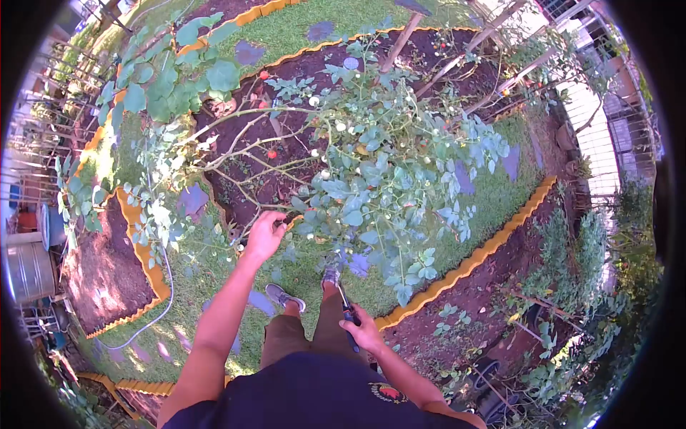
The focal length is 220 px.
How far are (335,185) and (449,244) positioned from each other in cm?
134.5

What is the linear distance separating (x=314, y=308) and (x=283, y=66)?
162.0 centimetres

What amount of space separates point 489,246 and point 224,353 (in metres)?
1.791

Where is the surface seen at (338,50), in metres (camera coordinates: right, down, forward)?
(0.020, -1.084, 1.203)

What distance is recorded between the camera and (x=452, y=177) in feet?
1.546

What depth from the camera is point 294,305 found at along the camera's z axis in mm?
1195

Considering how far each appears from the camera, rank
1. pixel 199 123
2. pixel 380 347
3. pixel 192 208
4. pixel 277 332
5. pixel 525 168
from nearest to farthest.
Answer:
pixel 380 347 → pixel 277 332 → pixel 199 123 → pixel 192 208 → pixel 525 168

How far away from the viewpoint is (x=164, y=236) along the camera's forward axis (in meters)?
0.393

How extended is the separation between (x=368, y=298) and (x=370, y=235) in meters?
1.031

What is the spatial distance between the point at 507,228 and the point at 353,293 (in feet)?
4.513

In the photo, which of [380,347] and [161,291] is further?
[161,291]

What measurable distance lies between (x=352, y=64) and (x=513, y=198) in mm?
1793

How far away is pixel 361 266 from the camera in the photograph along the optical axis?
1344mm

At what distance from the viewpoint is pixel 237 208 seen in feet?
4.000

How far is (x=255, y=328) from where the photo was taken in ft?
4.265

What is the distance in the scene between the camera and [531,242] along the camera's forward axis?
141.9 centimetres

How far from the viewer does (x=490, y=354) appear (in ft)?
5.054

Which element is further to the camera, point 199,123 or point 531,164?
point 531,164

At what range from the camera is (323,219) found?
0.621 metres

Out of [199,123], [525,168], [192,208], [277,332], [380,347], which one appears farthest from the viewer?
[525,168]

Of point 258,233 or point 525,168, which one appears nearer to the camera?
point 258,233

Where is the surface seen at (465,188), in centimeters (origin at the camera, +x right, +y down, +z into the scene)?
(97.1, -16.1, 142.2)

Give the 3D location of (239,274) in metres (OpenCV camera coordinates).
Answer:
(-0.202, 0.135, 0.419)
